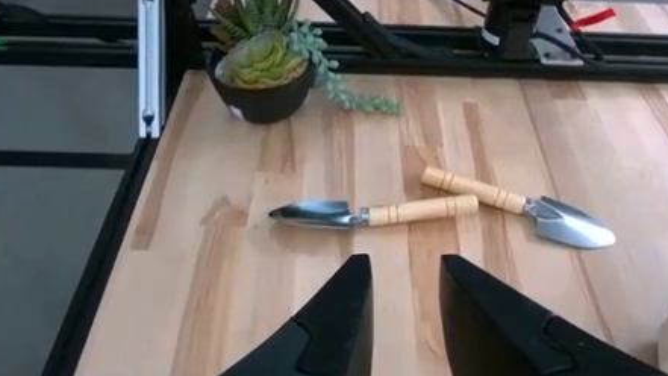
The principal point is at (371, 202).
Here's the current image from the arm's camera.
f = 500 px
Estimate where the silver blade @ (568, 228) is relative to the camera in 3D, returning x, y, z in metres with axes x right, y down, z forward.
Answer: (0.169, 0.027, 0.417)
